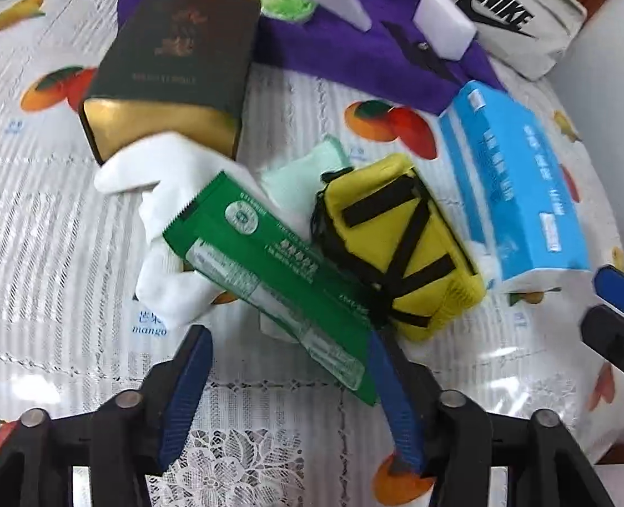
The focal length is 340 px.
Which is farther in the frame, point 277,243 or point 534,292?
point 534,292

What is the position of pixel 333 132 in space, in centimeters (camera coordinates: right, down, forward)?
(1.6, -8.4, 22.9)

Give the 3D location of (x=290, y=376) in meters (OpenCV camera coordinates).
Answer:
(-0.010, 0.061, 0.162)

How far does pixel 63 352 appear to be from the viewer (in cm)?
12.9

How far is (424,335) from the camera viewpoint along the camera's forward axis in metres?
0.181

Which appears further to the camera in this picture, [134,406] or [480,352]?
[480,352]

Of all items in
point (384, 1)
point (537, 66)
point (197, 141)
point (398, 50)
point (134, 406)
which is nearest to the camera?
point (134, 406)

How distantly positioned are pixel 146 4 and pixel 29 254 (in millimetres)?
160

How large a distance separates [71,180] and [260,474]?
190mm

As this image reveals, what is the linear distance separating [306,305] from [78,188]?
0.144 metres

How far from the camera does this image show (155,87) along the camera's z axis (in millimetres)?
126

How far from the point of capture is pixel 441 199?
0.790 ft

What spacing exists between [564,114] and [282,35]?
50.7cm

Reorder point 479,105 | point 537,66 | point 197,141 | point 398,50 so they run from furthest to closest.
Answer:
1. point 537,66
2. point 398,50
3. point 479,105
4. point 197,141

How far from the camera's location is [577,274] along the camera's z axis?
0.199 metres

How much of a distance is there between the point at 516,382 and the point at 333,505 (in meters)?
0.155

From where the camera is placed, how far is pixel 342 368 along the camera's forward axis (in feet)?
0.504

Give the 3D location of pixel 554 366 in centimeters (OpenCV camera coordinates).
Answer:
(20.5, 9.5, 22.2)

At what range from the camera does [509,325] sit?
218 millimetres

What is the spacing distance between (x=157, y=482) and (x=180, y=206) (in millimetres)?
133

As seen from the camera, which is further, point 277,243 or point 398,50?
point 398,50

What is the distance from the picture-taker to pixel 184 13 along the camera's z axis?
0.483ft

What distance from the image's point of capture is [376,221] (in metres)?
0.189
